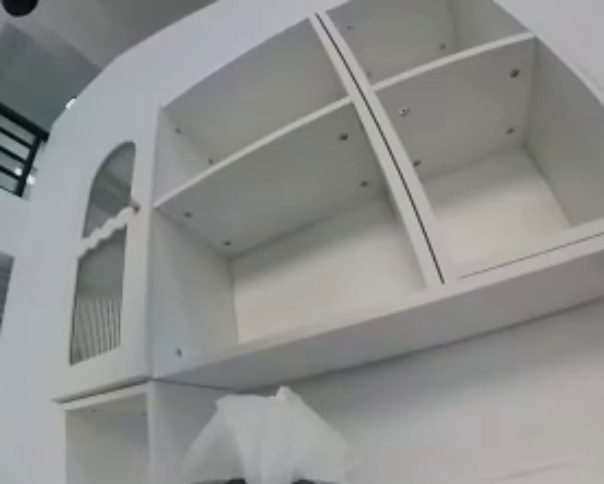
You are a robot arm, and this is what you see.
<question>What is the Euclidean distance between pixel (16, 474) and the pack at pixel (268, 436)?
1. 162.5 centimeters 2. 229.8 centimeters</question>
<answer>1</answer>
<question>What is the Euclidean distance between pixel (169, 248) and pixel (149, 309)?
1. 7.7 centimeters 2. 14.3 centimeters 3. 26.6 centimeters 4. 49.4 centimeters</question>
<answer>2</answer>
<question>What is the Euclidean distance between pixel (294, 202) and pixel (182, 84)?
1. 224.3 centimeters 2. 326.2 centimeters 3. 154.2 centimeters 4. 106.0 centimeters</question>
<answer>4</answer>
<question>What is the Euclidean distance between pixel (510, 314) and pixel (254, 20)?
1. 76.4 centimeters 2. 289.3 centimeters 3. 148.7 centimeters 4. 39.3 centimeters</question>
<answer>3</answer>
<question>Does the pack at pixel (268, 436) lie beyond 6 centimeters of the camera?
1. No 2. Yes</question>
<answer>2</answer>
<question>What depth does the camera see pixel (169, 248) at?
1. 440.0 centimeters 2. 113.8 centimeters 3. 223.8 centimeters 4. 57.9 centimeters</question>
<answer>4</answer>
